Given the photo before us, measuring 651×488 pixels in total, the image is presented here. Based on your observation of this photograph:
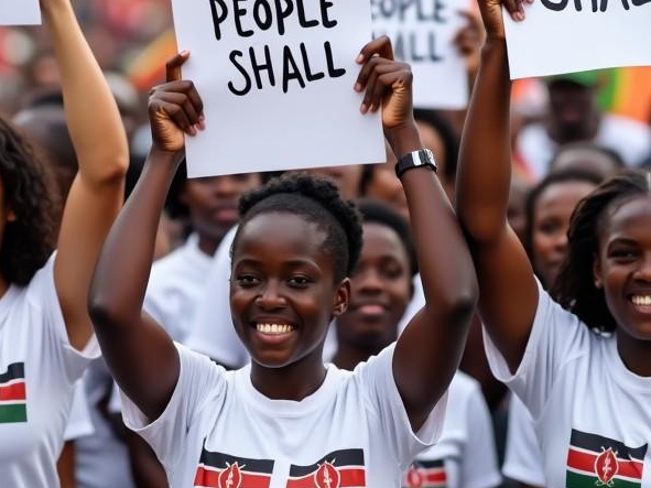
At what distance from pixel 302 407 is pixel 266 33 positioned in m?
0.98

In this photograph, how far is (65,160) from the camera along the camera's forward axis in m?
6.11

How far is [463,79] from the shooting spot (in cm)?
681

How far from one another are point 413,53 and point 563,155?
30.0 inches

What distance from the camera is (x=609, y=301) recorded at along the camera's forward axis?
4.18 meters

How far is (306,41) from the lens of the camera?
417 cm

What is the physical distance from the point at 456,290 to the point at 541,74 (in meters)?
0.62

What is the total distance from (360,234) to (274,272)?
0.42 meters

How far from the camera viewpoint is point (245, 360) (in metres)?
5.30

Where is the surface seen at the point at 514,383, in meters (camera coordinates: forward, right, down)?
(4.17, 0.49, 0.36)

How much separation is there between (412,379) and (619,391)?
58cm

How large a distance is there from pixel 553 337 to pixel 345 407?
0.60 m

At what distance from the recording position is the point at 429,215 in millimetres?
3934

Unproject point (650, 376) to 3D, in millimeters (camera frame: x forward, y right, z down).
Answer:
(4170, 836, 340)

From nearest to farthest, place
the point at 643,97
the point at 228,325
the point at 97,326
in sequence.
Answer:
the point at 97,326 → the point at 228,325 → the point at 643,97

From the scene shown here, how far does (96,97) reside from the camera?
430 centimetres

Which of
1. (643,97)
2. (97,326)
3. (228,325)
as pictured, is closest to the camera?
(97,326)

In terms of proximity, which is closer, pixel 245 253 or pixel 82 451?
pixel 245 253

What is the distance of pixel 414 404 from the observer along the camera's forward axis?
393 cm

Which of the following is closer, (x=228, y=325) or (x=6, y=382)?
(x=6, y=382)

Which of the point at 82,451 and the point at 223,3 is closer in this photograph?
the point at 223,3

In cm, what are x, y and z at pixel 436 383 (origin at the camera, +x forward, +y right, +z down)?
(389, 27, 34)

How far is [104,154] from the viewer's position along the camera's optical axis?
4288 mm
